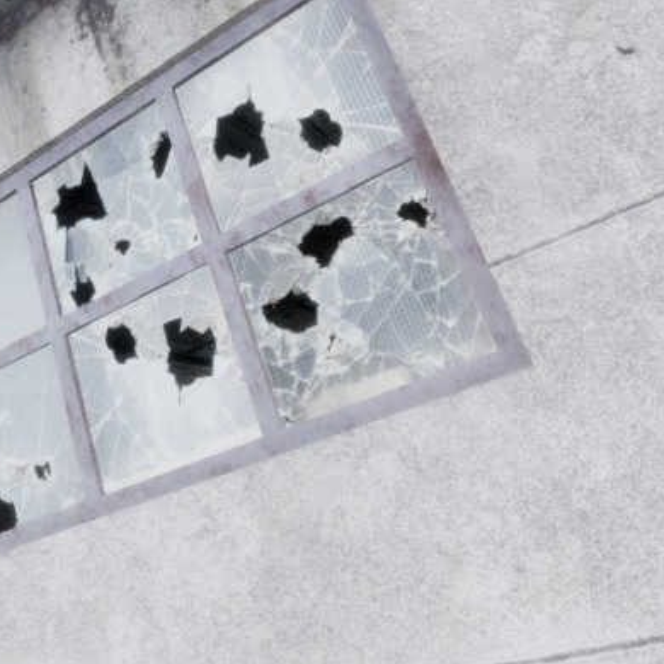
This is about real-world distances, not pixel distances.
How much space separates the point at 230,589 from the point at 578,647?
4.52ft

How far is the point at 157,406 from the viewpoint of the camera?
20.3 m

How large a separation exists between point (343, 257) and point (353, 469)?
1086 centimetres

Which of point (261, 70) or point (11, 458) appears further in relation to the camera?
point (11, 458)

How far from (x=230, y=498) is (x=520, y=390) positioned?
134 centimetres

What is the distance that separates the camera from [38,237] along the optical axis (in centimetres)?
308

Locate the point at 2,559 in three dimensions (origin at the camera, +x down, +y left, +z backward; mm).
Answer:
(1227, 1799, -2944)

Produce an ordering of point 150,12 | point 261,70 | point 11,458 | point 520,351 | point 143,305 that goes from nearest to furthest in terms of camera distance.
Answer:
point 520,351 → point 150,12 → point 261,70 → point 143,305 → point 11,458

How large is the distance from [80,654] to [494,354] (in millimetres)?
2467

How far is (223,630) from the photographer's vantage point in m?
2.47

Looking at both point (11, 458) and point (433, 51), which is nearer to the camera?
point (433, 51)

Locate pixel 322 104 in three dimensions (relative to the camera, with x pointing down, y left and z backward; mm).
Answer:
(-2299, 105, -5341)

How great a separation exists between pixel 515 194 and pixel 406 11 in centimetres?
97

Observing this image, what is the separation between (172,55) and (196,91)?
2.19m

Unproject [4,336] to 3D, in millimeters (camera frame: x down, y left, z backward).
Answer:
(55, 6033, -9669)

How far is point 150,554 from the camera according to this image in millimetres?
2623

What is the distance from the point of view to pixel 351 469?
2.31 metres

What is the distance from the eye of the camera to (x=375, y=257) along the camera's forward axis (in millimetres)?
13535

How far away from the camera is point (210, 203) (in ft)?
8.90

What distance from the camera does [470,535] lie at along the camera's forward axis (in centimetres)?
215

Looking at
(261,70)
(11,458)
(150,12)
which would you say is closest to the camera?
(150,12)

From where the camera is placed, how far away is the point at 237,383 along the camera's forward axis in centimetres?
2078

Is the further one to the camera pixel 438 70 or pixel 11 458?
pixel 11 458
